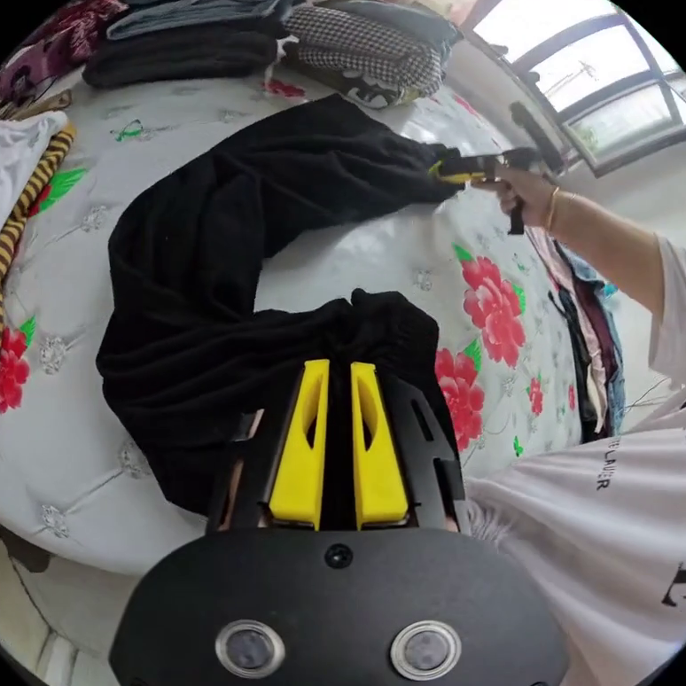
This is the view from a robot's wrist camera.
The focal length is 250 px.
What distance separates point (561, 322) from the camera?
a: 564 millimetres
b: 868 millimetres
a

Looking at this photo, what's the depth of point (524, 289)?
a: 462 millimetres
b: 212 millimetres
a

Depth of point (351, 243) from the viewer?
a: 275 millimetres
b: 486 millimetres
a

